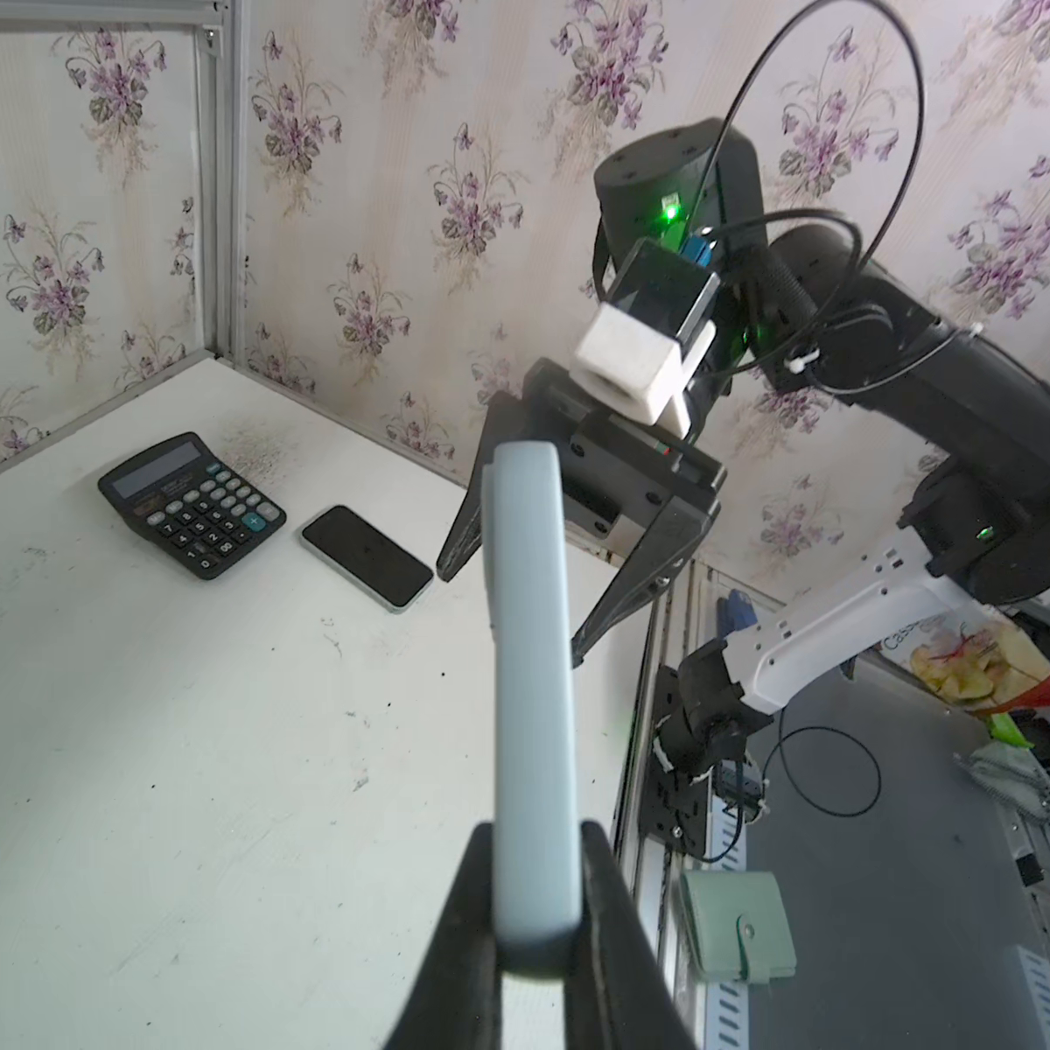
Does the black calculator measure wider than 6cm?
Yes.
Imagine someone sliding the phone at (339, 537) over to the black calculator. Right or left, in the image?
left
